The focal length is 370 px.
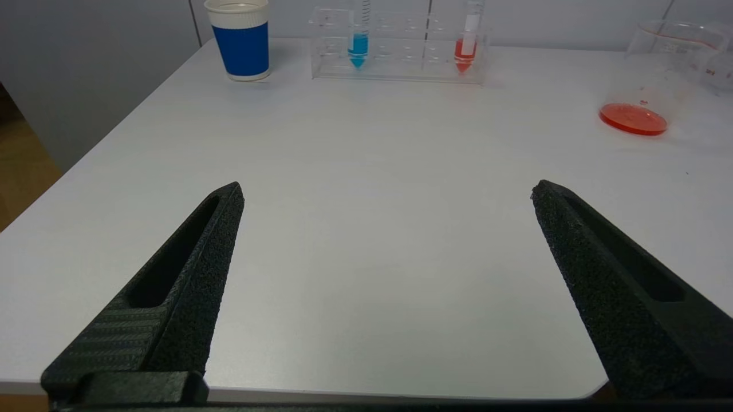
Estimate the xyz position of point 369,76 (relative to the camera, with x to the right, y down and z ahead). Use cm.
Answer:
(1.0, -18.2, 53.0)

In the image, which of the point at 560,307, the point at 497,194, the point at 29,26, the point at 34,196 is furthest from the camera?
the point at 34,196

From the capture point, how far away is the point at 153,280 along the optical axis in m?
0.079

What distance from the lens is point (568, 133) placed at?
0.425 metres

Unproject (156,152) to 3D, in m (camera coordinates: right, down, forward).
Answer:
(-0.210, -0.052, 0.374)

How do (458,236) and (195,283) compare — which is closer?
(195,283)

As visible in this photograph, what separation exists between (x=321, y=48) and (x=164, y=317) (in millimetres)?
522

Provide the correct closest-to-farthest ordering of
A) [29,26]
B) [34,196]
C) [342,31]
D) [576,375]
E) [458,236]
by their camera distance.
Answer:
[576,375] < [458,236] < [342,31] < [29,26] < [34,196]

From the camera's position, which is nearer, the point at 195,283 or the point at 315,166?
the point at 195,283

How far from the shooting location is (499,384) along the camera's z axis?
0.210 meters

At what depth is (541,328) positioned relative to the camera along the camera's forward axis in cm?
23.7

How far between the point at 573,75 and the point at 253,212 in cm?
51.8

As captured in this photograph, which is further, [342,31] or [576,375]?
[342,31]

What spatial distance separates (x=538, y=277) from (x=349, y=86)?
1.158ft

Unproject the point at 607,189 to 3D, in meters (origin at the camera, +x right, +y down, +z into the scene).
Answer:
(0.231, -0.013, 0.346)

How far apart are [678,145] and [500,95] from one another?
8.10 inches

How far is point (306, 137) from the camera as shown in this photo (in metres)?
0.402

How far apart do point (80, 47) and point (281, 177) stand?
0.648 m

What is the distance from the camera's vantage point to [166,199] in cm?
32.1

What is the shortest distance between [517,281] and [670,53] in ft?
1.096

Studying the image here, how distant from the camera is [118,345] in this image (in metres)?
0.064

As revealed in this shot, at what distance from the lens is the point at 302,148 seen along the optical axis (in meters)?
0.386

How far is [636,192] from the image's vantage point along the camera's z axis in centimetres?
34.4
